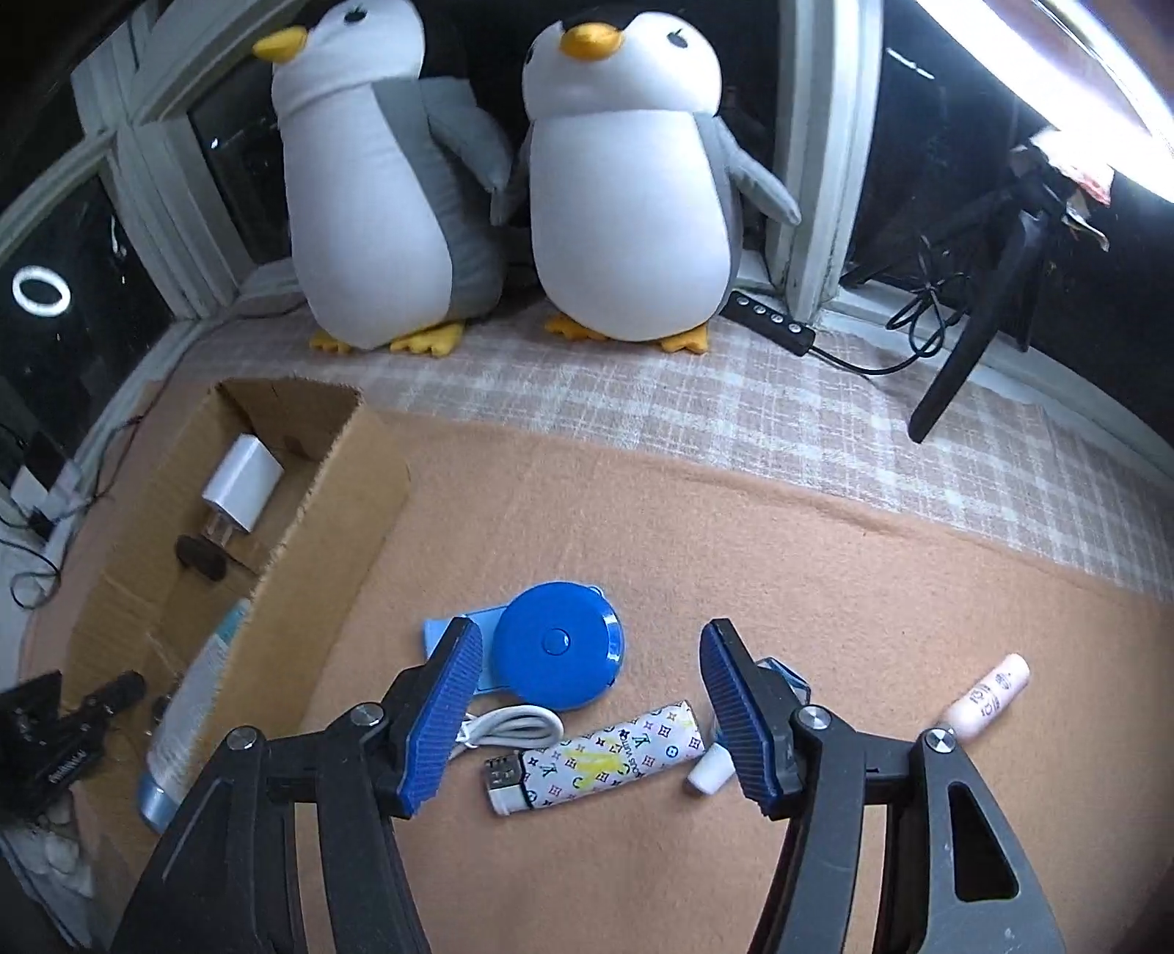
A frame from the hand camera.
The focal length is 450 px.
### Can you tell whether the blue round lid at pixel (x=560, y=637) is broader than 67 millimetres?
No

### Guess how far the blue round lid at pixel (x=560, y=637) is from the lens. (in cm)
16.3

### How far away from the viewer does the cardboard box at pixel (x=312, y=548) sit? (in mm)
155

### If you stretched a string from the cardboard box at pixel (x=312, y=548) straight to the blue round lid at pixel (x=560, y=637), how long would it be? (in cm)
10.4

